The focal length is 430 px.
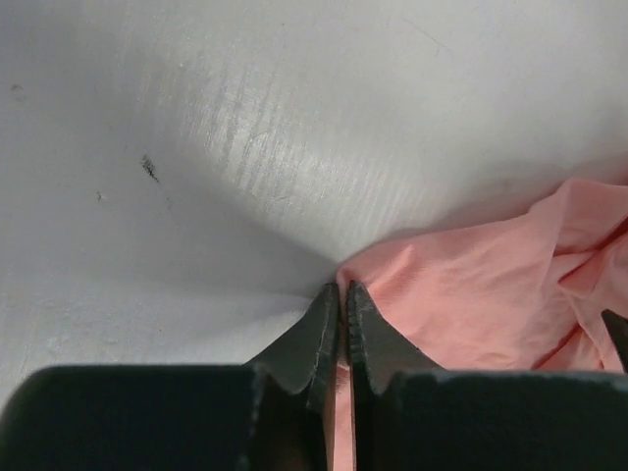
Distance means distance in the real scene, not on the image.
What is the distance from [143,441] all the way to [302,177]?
10.5 cm

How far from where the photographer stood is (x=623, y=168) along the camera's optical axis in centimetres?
19.5

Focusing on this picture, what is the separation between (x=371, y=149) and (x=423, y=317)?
0.246 ft

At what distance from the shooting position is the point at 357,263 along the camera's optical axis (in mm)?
149

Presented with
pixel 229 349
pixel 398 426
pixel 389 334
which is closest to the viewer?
pixel 398 426

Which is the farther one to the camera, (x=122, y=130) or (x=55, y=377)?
(x=122, y=130)

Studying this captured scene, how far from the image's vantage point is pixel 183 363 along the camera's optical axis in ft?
0.45

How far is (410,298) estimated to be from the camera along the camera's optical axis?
0.16 metres

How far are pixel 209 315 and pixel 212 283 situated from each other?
0.01 meters

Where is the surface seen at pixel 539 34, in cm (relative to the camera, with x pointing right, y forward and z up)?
(8.1, 14.6, 7.2)

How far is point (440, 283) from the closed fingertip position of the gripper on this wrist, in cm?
4.1

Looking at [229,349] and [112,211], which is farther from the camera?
[229,349]

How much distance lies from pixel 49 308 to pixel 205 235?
0.04 meters

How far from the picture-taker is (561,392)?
3.1 cm

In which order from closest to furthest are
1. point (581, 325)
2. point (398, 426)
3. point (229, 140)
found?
point (398, 426)
point (229, 140)
point (581, 325)

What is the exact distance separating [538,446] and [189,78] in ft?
0.35

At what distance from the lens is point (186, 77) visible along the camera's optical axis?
0.358 ft

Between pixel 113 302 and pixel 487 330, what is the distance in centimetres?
15.4

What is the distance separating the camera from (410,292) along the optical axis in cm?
16.1

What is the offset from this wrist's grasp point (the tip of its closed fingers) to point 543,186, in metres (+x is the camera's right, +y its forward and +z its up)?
(0.087, 0.028, 0.041)

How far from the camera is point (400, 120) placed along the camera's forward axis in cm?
13.7

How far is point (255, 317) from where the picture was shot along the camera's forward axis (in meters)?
0.14

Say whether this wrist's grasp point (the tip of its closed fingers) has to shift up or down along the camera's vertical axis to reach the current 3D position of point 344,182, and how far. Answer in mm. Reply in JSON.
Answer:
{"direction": "up", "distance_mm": 37}

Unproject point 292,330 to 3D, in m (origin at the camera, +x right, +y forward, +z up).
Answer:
(-0.005, 0.099, -0.022)

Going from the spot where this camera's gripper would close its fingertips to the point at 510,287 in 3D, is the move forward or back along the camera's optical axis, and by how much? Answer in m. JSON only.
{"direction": "forward", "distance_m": 0.033}

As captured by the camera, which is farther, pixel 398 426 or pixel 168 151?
pixel 168 151

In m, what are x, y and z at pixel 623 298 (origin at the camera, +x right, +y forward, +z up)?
(0.150, 0.192, -0.031)
